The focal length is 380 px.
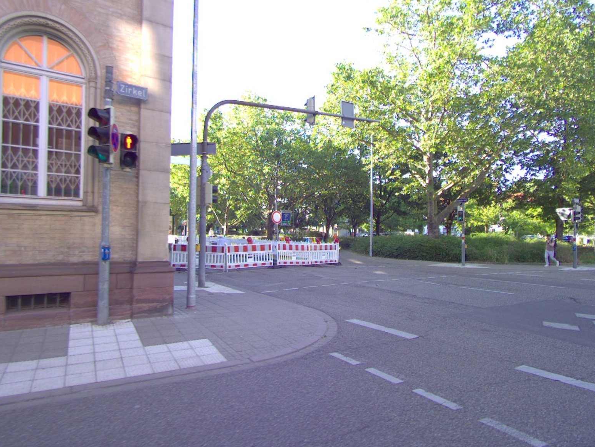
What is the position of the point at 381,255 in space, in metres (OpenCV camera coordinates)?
(5.47, 2.03, 25.26)

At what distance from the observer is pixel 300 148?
1359 inches

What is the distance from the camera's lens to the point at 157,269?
6427 millimetres

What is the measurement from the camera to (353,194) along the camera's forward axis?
43703 mm

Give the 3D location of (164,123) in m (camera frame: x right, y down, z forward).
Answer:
(-2.38, -1.71, 6.64)

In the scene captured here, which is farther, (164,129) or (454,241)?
(454,241)

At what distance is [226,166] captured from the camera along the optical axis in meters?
37.9

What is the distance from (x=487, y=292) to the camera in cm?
987

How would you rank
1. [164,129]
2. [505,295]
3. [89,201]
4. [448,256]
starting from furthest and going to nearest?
1. [448,256]
2. [505,295]
3. [164,129]
4. [89,201]

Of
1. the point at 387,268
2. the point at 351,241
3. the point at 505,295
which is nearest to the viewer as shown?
the point at 505,295

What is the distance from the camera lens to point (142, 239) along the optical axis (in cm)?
644

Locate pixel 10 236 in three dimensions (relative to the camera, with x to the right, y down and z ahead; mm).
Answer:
(-4256, 182, 5386)

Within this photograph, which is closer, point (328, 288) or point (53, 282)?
point (53, 282)

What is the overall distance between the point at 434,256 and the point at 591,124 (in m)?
9.71

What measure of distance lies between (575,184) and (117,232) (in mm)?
31981

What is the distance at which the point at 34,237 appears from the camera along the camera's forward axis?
5.56m

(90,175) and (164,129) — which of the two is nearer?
(90,175)

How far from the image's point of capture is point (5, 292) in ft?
17.8

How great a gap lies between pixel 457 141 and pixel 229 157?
74.6ft

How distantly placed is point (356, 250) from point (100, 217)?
85.0 ft

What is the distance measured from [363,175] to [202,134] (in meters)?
23.5

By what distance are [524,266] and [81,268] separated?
20.5 metres

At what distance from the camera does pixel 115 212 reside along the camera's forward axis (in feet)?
20.5
